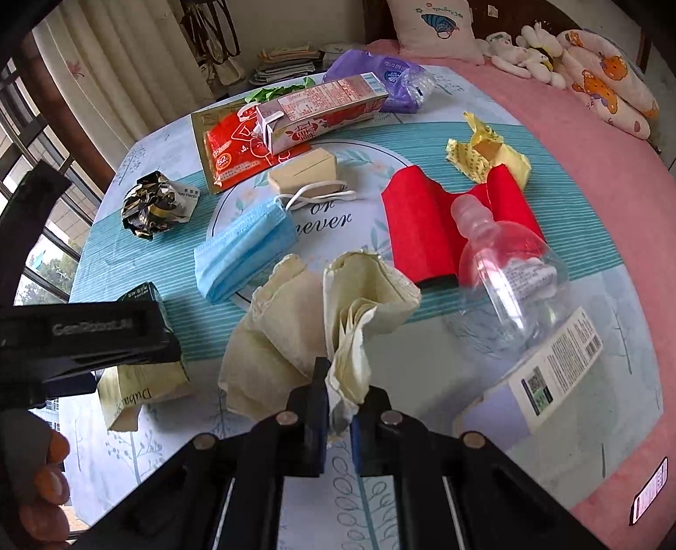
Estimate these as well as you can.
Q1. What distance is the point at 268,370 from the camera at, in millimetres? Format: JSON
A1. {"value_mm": 115}

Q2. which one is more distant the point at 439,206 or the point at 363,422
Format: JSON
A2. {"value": "point at 439,206"}

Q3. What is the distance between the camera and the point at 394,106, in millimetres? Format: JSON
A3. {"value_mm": 283}

